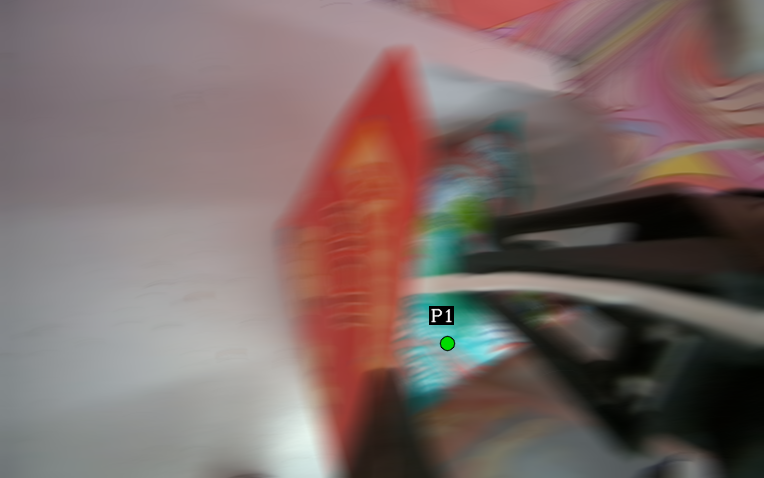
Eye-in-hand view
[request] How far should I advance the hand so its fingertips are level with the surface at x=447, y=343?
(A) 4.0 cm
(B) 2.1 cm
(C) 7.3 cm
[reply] A
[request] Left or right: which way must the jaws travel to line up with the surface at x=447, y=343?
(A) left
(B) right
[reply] B
